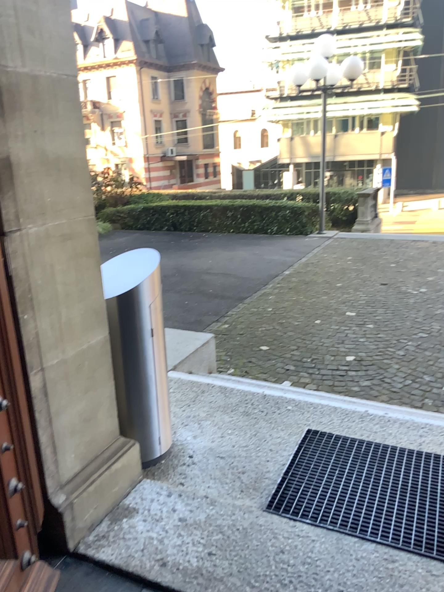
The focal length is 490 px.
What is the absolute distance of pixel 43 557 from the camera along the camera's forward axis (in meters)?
1.87

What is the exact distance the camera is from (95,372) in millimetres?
2121

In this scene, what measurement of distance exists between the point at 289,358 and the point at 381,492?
2572 mm

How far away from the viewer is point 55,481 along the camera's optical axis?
6.20 feet

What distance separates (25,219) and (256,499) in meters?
1.53

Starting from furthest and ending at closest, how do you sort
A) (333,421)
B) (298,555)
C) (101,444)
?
1. (333,421)
2. (101,444)
3. (298,555)

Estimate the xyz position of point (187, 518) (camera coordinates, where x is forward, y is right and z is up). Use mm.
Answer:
(2090, -144, -974)

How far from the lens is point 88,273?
79.3 inches

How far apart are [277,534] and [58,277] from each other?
1337mm

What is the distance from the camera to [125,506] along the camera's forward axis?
2168 mm

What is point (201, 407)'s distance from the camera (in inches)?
119

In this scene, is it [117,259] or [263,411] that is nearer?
[117,259]

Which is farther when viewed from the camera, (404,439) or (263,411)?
(263,411)

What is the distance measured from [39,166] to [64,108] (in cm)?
27

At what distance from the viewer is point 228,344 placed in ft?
16.4

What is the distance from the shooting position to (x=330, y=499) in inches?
84.8

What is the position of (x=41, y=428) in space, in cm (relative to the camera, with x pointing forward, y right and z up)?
(182, -67, -51)

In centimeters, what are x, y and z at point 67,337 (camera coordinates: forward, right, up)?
(191, -60, -19)

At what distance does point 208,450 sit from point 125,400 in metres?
0.57

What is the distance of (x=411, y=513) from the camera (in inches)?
80.7

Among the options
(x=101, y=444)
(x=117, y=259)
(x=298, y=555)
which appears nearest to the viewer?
(x=298, y=555)

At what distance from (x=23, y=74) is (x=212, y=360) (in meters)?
3.32
